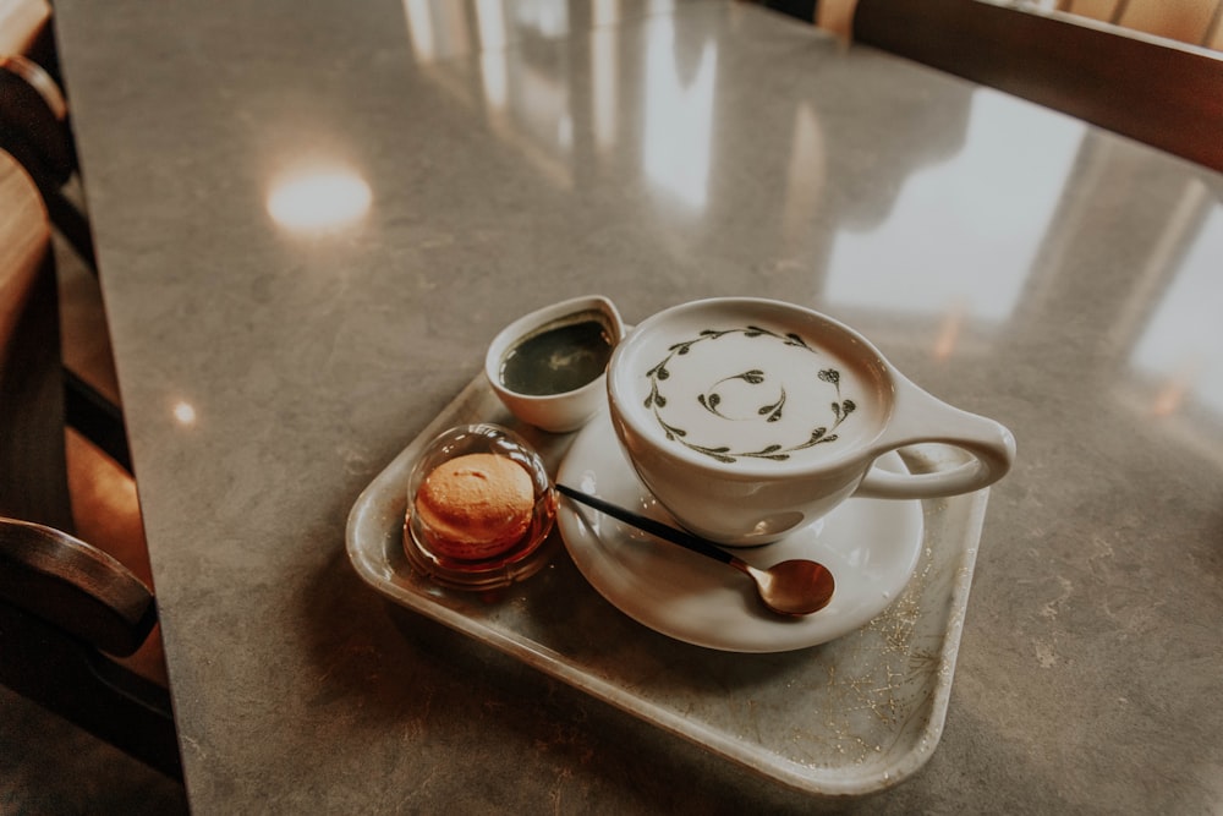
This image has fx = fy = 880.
A string stretched from the gold spoon at x=769, y=582 to the white rectangular tray at x=705, y=689 would measure 5 cm.
The actual distance between the cup of coffee at x=779, y=419 and the white saucer at x=718, y=587 is close to 7 cm.
Of the two, pixel x=247, y=547 and the gold spoon, the one nearest the camera is the gold spoon.
